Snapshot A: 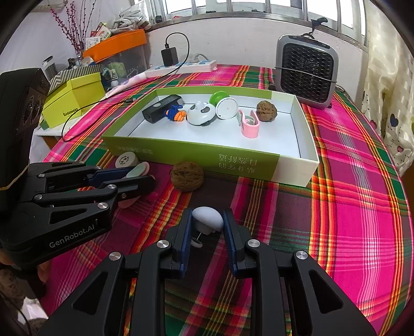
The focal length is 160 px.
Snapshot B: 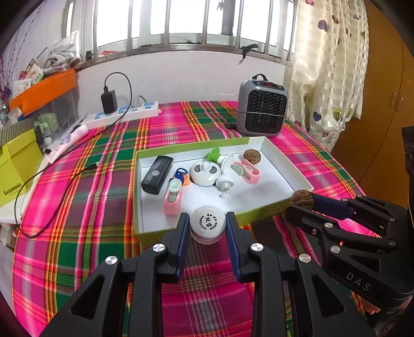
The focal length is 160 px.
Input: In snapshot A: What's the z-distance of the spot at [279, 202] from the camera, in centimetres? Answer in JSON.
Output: {"result_cm": 13.0}
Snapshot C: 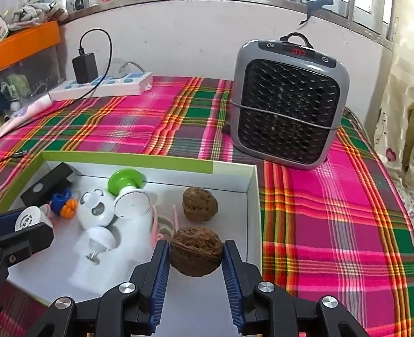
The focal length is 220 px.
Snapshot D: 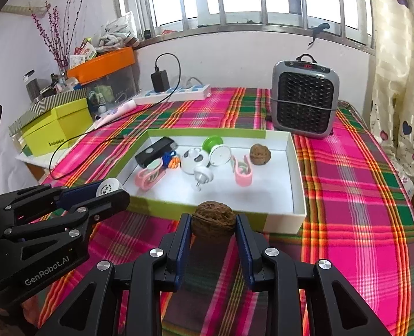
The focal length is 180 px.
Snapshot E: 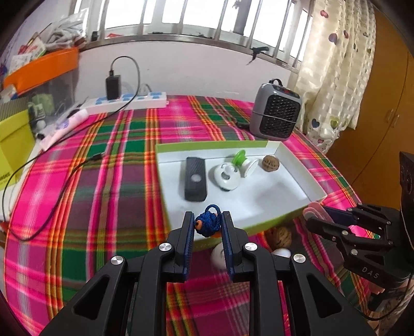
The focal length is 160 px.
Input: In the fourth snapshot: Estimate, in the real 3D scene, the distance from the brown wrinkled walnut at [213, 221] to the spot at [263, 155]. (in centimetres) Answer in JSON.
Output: {"result_cm": 14.8}
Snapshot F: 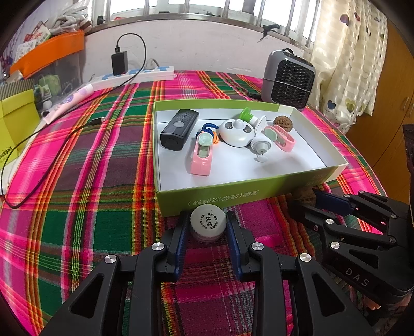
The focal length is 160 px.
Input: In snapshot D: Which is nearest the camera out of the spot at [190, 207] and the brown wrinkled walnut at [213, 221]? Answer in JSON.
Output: {"result": "brown wrinkled walnut at [213, 221]"}
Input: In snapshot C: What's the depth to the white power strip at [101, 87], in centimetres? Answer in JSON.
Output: {"result_cm": 38.1}
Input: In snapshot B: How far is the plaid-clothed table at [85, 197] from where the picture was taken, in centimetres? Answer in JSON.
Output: {"result_cm": 20.3}
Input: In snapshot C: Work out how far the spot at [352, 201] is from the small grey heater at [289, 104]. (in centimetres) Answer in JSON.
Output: {"result_cm": 13.2}
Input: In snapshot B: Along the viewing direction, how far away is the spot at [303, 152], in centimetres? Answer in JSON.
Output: {"result_cm": 33.4}
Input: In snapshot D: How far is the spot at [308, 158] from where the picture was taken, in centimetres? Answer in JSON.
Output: {"result_cm": 24.5}
